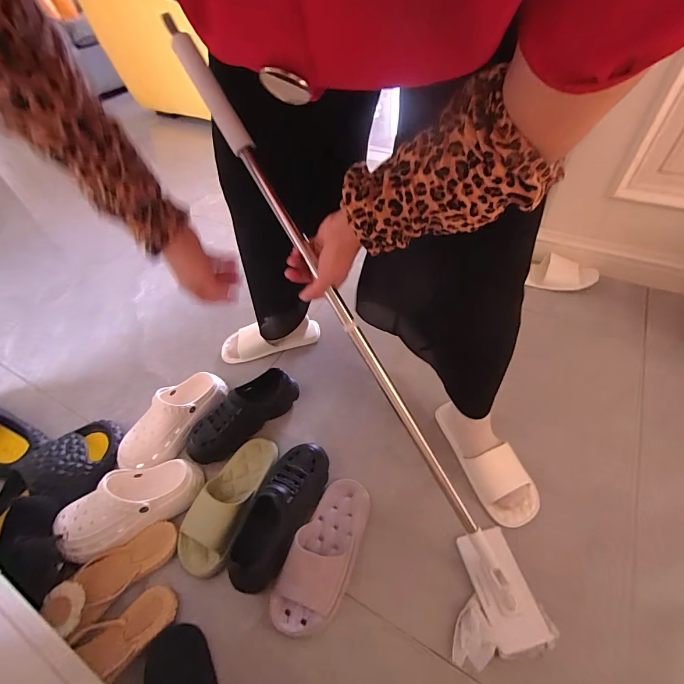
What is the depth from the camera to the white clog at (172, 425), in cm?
78.9
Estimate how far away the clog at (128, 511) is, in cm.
65.8
